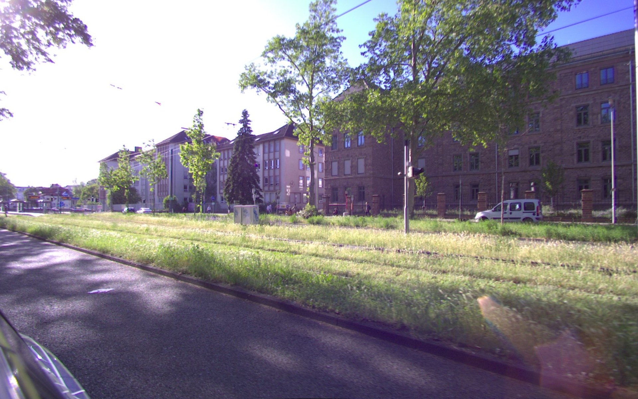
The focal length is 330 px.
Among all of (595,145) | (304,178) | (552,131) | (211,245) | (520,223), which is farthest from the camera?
(304,178)

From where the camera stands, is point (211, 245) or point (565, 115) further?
point (565, 115)

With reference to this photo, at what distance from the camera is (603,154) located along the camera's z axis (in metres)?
33.8

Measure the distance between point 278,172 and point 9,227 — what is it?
44.5m

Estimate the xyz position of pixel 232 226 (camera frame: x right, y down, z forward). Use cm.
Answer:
(-460, 155, 1863)

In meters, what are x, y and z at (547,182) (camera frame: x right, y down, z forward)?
(22.59, -1.51, 32.14)

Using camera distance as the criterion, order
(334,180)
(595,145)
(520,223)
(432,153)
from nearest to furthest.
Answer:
(520,223), (595,145), (432,153), (334,180)

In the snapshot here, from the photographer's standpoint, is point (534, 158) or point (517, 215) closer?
point (517, 215)

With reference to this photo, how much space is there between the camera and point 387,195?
48054mm

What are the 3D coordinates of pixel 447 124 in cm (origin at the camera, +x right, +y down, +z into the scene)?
(867, -466, 2156)

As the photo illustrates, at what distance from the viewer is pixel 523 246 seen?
9846mm

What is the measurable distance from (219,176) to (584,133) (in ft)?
216

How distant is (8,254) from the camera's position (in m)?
10.7

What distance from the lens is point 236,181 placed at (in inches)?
2238

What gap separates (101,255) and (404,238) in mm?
9422

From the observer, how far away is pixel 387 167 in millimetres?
48236

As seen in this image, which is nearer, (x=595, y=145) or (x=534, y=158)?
(x=595, y=145)

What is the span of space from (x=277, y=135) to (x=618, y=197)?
5083 centimetres

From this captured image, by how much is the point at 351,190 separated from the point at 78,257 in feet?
129

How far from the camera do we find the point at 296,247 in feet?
33.0

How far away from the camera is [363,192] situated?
149ft

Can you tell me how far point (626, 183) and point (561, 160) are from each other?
224 inches

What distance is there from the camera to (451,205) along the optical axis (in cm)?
4333
